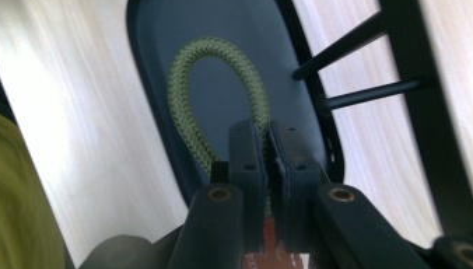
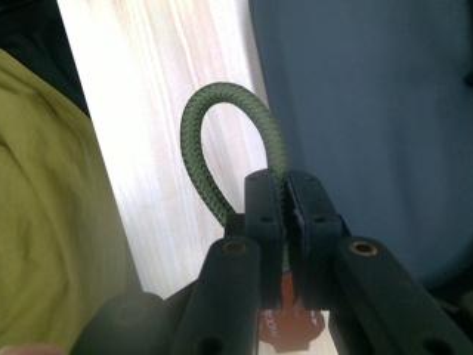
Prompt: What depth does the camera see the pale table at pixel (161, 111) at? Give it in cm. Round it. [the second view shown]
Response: 24

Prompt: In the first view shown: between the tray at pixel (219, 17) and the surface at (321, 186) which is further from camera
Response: tray at pixel (219, 17)

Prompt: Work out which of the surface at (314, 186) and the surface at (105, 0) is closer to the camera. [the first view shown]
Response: surface at (314, 186)

